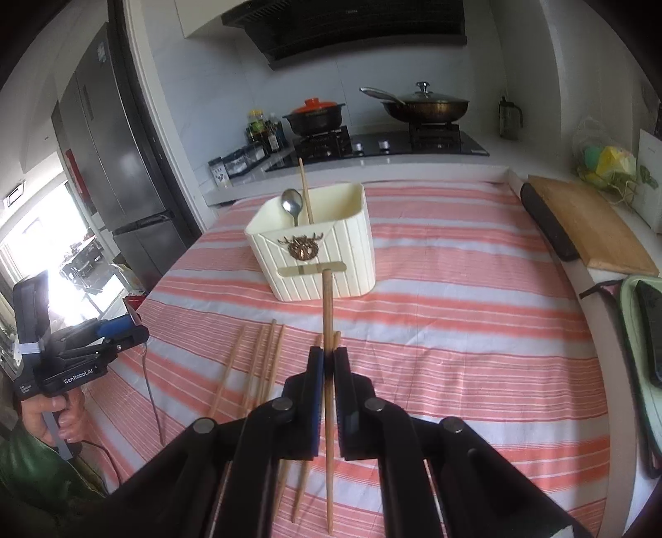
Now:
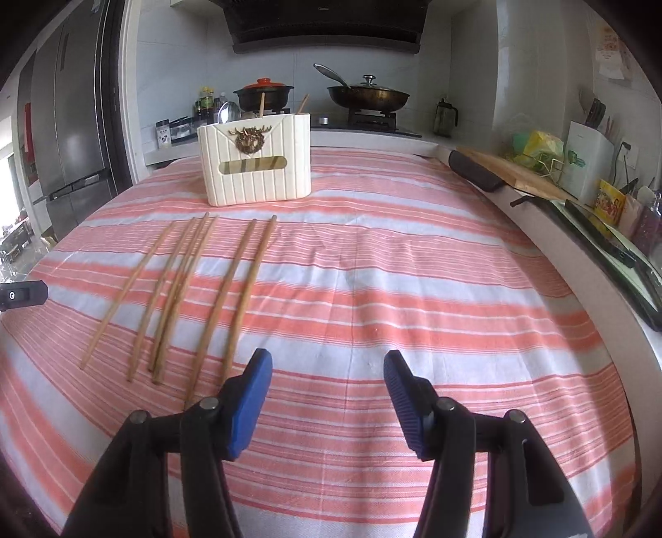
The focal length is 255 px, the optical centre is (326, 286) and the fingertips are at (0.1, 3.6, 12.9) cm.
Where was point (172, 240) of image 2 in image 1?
[246, 353]
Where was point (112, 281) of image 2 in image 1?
[199, 394]
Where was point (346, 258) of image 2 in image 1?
[400, 399]
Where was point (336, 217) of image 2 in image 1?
[398, 331]
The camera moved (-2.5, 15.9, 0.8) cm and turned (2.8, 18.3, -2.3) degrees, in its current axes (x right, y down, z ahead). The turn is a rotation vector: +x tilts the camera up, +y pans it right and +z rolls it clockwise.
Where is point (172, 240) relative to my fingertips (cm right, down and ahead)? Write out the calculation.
Same point in image 1: (246, 353)
Lens distortion: too large to triangulate
Depth ≈ 26.9 cm
Right of the camera ≈ -19.0 cm
Down from the camera ≈ -5.6 cm
From the fingertips = (right, down, depth) - fingertips = (-19.0, -5.6, 26.9) - (0.1, 3.6, 12.9) = (-19.1, -9.2, 14.0) cm
Between the fingers? no
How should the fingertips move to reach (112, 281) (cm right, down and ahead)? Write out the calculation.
Same point in image 1: (199, 394)
Lens distortion: too large to triangulate
Depth ≈ 21.0 cm
Right of the camera ≈ -24.0 cm
Down from the camera ≈ -0.5 cm
From the fingertips = (right, down, depth) - fingertips = (-24.0, -0.5, 21.0) - (0.1, 3.6, 12.9) = (-24.1, -4.1, 8.1) cm
Between the fingers? no
